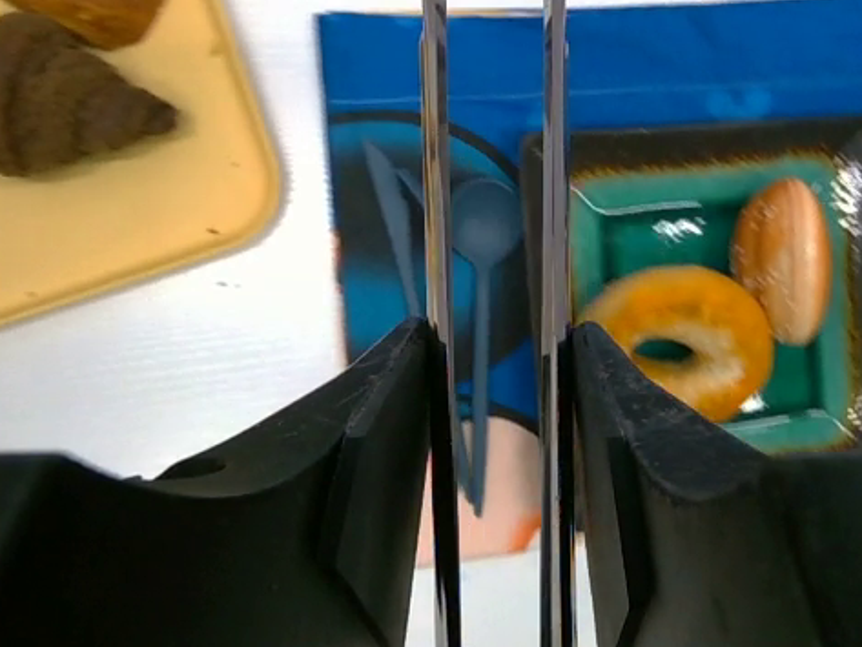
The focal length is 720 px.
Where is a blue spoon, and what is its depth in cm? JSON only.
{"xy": [482, 239], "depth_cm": 36.8}
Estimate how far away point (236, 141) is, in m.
0.353
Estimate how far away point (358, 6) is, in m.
0.365
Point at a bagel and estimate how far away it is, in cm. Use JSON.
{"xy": [675, 338], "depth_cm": 34.2}
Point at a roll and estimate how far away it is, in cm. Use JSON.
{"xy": [782, 259], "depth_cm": 34.9}
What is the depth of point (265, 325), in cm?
35.7
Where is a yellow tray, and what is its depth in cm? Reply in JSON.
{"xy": [146, 221], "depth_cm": 34.6}
